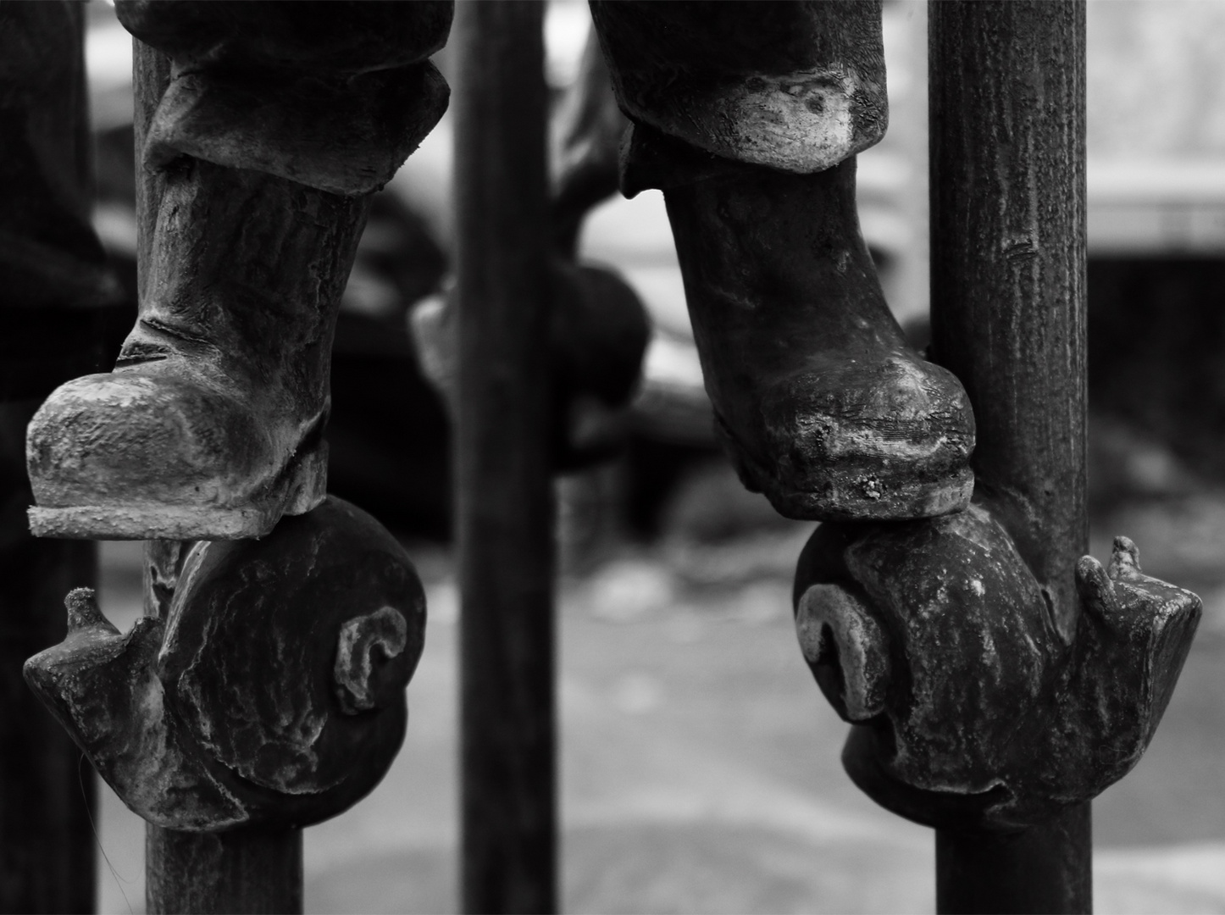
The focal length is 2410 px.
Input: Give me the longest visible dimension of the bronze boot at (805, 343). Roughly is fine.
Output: 95 millimeters
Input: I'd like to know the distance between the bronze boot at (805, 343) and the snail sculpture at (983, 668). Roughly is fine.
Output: 72 millimeters
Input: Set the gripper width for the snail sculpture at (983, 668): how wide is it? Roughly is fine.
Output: 58 millimeters
